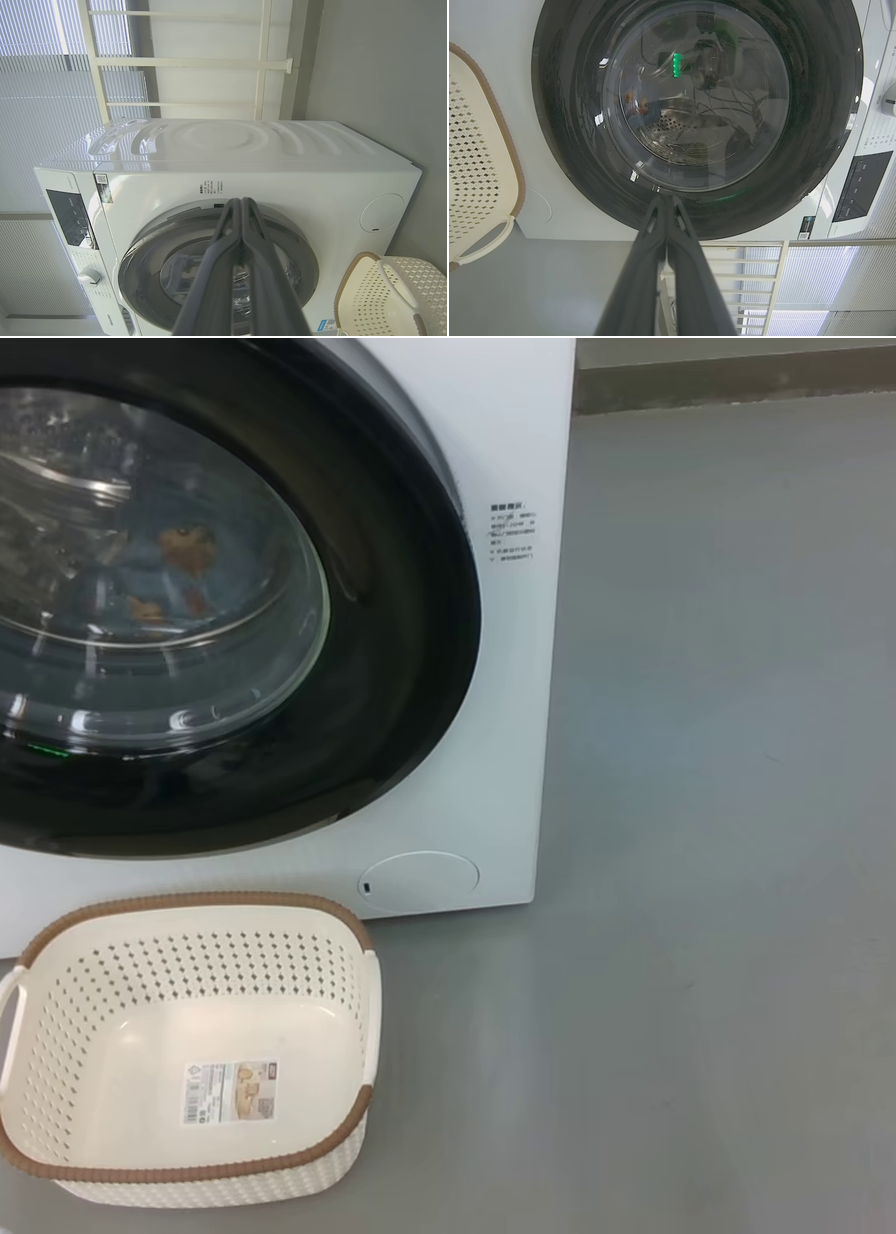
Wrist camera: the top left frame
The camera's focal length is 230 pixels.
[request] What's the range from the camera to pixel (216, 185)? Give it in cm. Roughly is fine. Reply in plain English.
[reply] From where the picture was taken, pixel (216, 185) is about 40 cm away.
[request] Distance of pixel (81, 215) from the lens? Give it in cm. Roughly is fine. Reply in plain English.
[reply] Relative to the camera, pixel (81, 215) sits at a depth of 42 cm.
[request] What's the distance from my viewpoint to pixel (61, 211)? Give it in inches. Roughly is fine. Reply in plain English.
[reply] In this image, the depth of pixel (61, 211) is roughly 17 in.
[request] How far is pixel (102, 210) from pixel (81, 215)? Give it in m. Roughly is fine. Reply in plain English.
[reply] Between pixel (102, 210) and pixel (81, 215), the distance is 0.04 m.
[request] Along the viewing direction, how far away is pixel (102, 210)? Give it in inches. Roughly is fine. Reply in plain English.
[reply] From where the picture was taken, pixel (102, 210) is about 16 in away.
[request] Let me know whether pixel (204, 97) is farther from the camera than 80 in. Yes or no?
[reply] No.
